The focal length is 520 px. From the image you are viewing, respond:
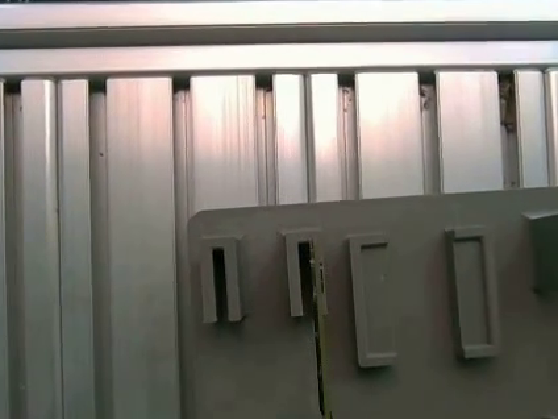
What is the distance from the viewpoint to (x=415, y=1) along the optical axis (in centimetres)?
26.1

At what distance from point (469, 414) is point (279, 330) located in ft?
0.316

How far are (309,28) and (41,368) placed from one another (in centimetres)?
20.6

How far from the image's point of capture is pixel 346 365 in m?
0.234

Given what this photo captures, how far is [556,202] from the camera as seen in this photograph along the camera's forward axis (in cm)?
24.6

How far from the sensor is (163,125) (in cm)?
25.5

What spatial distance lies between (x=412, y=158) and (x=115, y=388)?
178 millimetres

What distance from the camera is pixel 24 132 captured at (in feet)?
0.834

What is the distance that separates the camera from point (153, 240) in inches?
9.79

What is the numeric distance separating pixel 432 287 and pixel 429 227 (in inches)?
1.11

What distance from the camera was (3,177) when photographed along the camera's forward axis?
0.251 metres

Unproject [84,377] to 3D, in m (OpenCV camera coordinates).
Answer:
(-0.091, 0.079, 0.240)

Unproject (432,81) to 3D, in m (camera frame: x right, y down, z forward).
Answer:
(0.077, -0.064, 0.263)

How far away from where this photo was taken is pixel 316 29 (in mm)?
261

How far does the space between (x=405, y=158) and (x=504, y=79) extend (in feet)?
0.220

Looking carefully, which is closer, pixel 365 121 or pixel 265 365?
pixel 265 365

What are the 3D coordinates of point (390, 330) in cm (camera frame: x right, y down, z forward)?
(5.0, 5.4, 22.8)

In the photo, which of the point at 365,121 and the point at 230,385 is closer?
the point at 230,385

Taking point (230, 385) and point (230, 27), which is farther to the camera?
point (230, 27)

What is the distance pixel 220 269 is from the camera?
0.229 meters

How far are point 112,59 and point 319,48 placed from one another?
10.0cm
